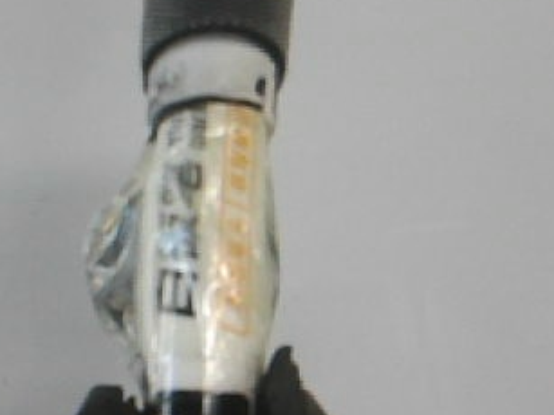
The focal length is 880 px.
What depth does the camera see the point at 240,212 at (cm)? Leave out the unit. 12.1
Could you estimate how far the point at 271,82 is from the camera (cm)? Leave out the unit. 13.2
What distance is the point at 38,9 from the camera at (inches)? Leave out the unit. 8.1
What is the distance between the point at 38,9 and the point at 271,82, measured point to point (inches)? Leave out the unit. 3.8
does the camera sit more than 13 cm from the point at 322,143 Yep.
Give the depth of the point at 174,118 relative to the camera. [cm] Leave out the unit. 12.6
